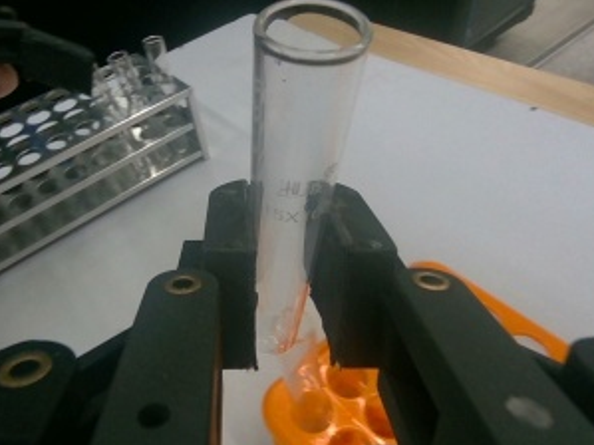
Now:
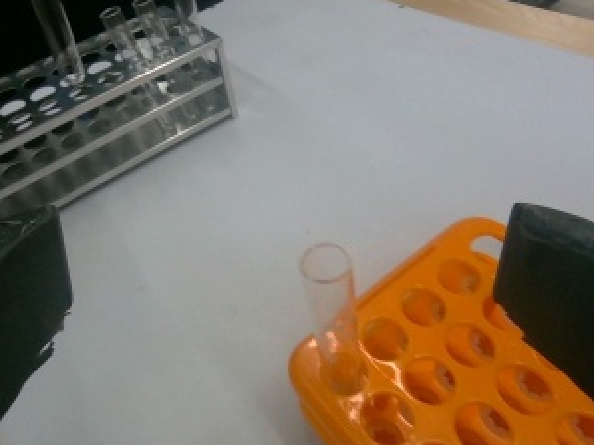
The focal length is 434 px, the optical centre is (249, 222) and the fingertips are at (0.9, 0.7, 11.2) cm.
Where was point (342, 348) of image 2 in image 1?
[309, 389]
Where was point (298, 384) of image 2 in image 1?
[272, 425]
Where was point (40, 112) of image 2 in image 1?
[17, 158]
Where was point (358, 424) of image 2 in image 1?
out of view
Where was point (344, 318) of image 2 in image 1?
[309, 368]
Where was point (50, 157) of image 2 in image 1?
[28, 203]
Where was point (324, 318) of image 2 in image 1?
[292, 369]
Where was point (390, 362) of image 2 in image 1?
[352, 399]
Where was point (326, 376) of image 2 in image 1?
[296, 415]
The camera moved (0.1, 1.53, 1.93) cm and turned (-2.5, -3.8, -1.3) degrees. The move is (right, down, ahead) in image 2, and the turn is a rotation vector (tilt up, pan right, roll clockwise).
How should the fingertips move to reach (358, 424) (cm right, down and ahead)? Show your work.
Same point in image 1: out of view, so can't triangulate
Depth by eye ≈ 15.5 cm
Right of the camera = (x − centre x) × depth ÷ focal length = (358 − 249) × 15.5 ÷ 434 = 3.9 cm
Down from the camera = (y − centre y) × depth ÷ focal length = (424 − 222) × 15.5 ÷ 434 = 7.2 cm
From the fingertips = (right, down, depth) − fingertips = (3.9, 7.2, 15.5) − (0.9, 0.7, 11.2) = (3.0, 6.5, 4.3) cm
Between the fingers? no
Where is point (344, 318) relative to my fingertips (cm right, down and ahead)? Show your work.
Same point in image 1: (309, 368)
Lens distortion: small
With the camera's turn undone = (309, 368) rotated by (2.5, 3.8, 1.3) degrees = (334, 350)
Parallax in y = 350 − 318 = 32 px
Pixels from centre = 350 − 222 = 128 px
Depth = (focal length × move down − pixels from centre × move ahead) ÷ parallax = (434 × 1.53 − 128 × 1.93) ÷ 32 = (664.02 − 247.04) ÷ 32 = 416.98 ÷ 32 = 13.0 cm
Right of the camera = (x − centre x) × depth ÷ focal length = (344 − 249) × 13.0 ÷ 434 = 2.8 cm
Down from the camera = (y − centre y) × depth ÷ focal length = (318 − 222) × 13.0 ÷ 434 = 2.9 cm
From the fingertips = (right, down, depth) − fingertips = (2.8, 2.9, 13.0) − (0.9, 0.7, 11.2) = (1.9, 2.2, 1.8) cm
Between the fingers? no
